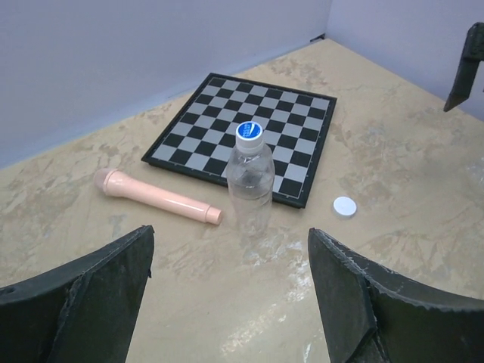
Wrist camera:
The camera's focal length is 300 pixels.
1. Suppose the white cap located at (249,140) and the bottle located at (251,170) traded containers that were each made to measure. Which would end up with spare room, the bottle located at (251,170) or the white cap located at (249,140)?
the white cap
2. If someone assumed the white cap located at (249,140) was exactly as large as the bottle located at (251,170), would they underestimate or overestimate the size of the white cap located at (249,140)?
overestimate
